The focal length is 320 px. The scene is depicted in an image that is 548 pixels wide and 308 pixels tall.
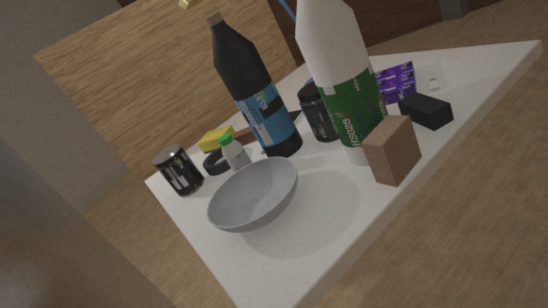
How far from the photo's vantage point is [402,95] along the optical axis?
2.098ft

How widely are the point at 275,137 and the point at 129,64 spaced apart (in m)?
0.59

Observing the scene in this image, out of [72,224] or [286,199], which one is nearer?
[286,199]

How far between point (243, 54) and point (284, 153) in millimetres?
216

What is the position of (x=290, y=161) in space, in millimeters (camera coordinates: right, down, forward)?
(29, 12, 563)

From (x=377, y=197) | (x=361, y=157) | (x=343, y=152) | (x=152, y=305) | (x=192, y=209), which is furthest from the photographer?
(x=152, y=305)

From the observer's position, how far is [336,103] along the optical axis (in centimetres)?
47.9

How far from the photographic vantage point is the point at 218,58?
585 millimetres

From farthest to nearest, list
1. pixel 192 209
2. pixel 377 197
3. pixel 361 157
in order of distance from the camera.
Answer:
pixel 192 209
pixel 361 157
pixel 377 197

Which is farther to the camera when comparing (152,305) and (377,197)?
(152,305)

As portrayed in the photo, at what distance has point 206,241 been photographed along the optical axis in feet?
1.87

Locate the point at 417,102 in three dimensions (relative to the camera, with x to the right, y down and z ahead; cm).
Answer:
(24.9, -8.9, 55.1)

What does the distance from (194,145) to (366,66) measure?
0.69m

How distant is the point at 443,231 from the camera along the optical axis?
1215 mm

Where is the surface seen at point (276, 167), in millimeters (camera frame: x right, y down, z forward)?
(4, 26, 605)

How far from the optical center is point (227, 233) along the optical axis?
0.56 m

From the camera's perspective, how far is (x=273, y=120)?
25.07 inches

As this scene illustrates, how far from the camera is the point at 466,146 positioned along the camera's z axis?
1.51 m

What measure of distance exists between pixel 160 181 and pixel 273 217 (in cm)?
52.9

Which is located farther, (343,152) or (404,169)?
(343,152)

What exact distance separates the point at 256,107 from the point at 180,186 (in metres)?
0.27

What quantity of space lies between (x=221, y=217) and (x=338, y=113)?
0.27m

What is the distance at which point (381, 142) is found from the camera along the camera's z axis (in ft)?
1.41
